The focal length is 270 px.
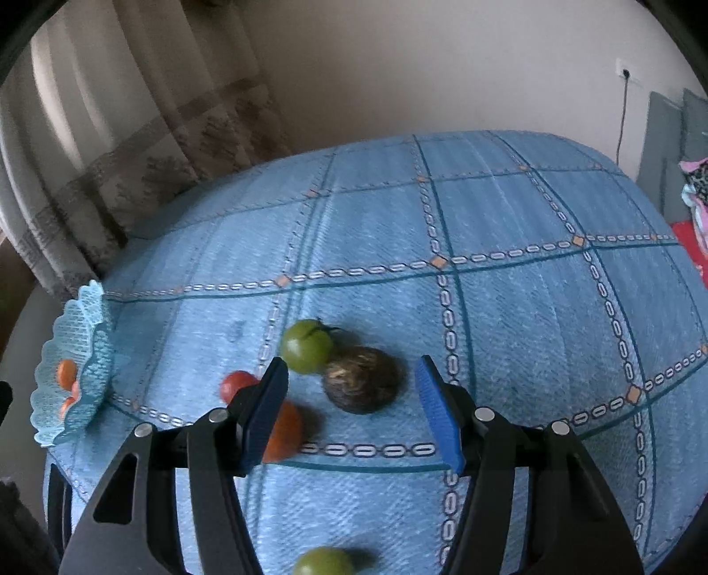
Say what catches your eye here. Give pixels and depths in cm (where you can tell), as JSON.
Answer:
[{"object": "orange fruit", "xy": [286, 431], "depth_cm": 12.4}, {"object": "red fruit", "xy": [237, 384]}, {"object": "dark brown fruit", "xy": [362, 385], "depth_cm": 13.3}, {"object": "green fruit", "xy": [306, 346], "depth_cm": 15.0}]

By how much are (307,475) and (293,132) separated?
1107 millimetres

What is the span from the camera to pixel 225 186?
0.396m

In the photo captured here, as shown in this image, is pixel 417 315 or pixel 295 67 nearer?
pixel 417 315

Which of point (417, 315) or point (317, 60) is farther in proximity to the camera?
point (317, 60)

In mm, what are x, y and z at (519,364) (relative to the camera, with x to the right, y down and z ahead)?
(99, 43, 135)

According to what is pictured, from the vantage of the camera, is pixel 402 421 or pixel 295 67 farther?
pixel 295 67

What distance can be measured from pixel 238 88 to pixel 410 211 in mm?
913

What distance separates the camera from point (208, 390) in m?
0.172

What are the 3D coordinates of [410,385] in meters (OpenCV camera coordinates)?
(0.034, 0.053, 0.148)

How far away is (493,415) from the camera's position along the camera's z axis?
7.1 centimetres

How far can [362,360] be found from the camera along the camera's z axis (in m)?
0.140

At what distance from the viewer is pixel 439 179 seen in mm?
266

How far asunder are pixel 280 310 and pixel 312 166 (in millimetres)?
247

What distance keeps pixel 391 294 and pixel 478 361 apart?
7.6 cm

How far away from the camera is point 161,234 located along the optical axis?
347 mm

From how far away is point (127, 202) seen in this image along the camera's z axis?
36.0cm

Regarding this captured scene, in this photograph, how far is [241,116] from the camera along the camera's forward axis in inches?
30.35
